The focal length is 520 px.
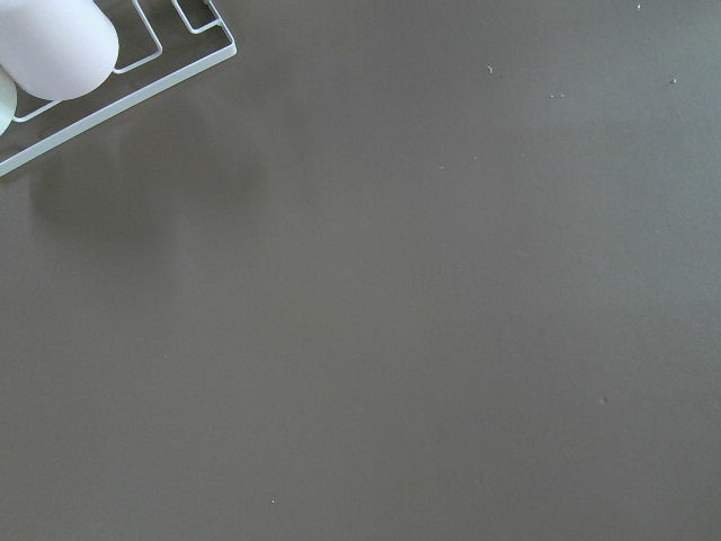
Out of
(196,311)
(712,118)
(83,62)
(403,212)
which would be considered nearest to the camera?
(83,62)

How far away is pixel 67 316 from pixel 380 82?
0.321m

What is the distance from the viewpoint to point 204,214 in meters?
0.427

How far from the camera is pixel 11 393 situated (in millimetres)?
393

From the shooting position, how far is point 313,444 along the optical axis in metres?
0.405

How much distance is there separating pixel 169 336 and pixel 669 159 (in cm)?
45.7

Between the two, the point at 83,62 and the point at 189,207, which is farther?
the point at 189,207

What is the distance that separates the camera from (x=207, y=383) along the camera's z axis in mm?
406

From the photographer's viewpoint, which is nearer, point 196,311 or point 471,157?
point 196,311

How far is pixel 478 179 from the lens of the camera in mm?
452

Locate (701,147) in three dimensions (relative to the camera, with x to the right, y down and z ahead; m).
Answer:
(0.309, -0.115, 0.474)

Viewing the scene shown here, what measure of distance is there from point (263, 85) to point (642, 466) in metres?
0.446

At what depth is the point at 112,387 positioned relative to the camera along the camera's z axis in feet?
1.311

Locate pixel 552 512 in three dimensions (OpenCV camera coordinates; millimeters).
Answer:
(150, 187, 411)

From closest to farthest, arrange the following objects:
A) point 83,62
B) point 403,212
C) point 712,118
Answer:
point 83,62, point 403,212, point 712,118

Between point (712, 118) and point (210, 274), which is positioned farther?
point (712, 118)

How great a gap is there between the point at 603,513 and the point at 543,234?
8.99 inches

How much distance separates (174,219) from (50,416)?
17.5 centimetres

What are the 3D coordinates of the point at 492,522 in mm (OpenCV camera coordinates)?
(102, 193, 406)

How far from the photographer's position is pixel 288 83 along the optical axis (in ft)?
1.484

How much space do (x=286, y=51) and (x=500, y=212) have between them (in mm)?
233

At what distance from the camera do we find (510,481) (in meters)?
0.412

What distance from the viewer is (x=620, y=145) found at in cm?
46.8
